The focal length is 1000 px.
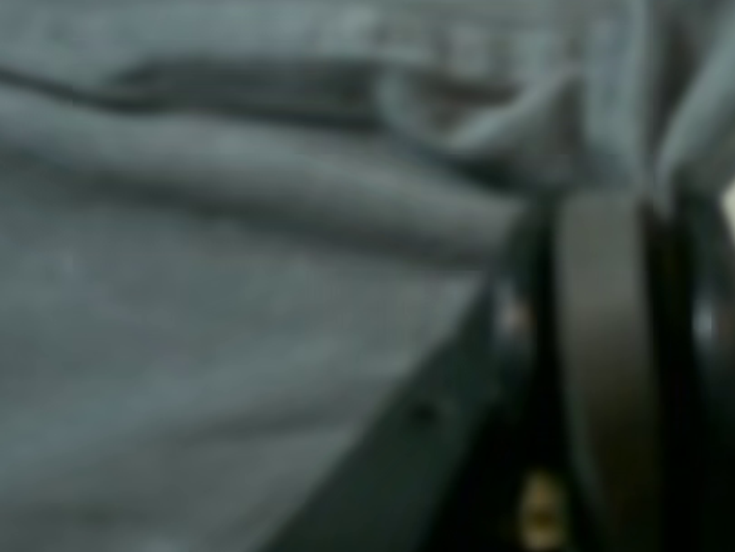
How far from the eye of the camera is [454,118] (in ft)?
0.403

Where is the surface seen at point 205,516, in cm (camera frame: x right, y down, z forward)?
(-1.8, 2.9, 12.9)

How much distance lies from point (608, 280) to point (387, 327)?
0.118 feet

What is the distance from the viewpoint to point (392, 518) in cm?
7.3

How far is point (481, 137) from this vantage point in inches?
4.73

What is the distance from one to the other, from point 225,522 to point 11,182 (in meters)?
0.052

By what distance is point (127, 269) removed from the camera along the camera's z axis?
0.456 ft

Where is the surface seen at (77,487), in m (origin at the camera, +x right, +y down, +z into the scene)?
(-0.034, 0.026, 0.136)

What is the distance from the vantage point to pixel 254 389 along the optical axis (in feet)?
0.425

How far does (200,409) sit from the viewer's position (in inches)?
5.20

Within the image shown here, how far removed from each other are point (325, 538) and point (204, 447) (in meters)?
0.061

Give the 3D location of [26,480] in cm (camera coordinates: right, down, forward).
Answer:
(-4.0, 2.6, 13.8)

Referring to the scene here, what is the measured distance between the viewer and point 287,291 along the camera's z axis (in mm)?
131

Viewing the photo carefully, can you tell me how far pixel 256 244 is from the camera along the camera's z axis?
0.438ft

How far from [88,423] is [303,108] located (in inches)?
1.87

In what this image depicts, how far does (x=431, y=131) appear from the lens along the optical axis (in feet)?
0.403
